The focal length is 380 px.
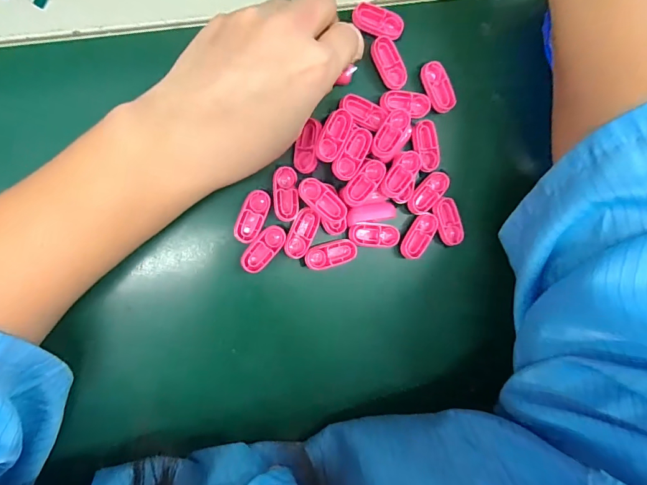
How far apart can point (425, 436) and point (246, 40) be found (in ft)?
0.740

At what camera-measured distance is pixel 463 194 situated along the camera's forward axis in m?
0.301

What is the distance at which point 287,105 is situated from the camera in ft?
0.590

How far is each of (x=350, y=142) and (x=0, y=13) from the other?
209mm

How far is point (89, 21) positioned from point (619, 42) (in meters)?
0.294

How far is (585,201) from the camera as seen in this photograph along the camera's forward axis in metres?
0.205

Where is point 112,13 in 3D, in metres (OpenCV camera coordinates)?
(-0.125, -0.135, 0.219)

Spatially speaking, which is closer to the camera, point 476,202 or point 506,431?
point 506,431

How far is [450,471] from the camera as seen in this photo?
0.193m

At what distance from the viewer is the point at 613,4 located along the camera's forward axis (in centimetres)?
20.9

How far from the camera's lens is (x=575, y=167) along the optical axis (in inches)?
8.40

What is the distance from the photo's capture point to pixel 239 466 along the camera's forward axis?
204 mm

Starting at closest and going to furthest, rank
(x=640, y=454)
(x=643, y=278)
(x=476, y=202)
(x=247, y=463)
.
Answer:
1. (x=640, y=454)
2. (x=643, y=278)
3. (x=247, y=463)
4. (x=476, y=202)

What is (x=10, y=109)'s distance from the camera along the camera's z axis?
12.33 inches

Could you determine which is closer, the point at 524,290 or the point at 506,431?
the point at 506,431

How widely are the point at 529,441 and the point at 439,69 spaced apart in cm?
22.6

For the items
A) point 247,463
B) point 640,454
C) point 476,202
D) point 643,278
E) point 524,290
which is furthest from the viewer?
point 476,202

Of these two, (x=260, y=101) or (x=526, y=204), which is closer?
(x=260, y=101)

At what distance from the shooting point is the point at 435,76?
10.20 inches

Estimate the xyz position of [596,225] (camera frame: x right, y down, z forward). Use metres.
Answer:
(0.148, -0.009, 0.211)

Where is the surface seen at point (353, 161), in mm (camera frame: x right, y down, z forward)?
(19, -51, 239)

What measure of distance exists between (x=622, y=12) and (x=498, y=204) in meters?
0.126

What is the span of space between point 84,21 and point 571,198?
0.963 feet
